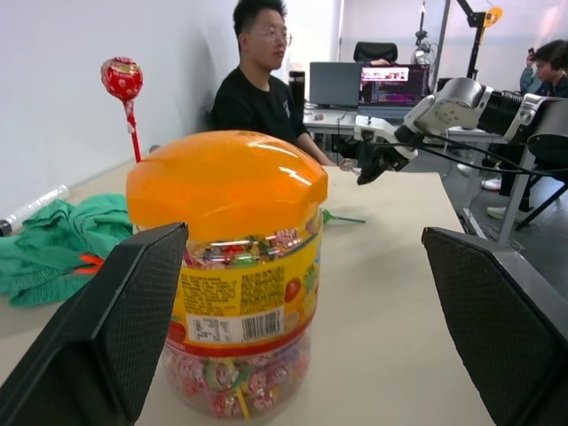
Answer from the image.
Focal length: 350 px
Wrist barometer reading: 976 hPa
1. what depth is the person at pixel (258, 84) at
In centimetres, please. Digits only.
110.7
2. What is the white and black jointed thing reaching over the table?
It is a robot arm.
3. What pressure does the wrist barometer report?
976 hPa
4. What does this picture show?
A plastic jar of wrapped candies with an orange lid stands on a table between two dark gripper fingers, with a lollipop, green gloves or cloth, a robot arm and people in a room behind it.
5. How far is it from pixel (254, 90) over to the person at pixel (258, 84)? In centimetres, please. Digits only.
2.7
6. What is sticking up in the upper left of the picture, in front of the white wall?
A red lollipop
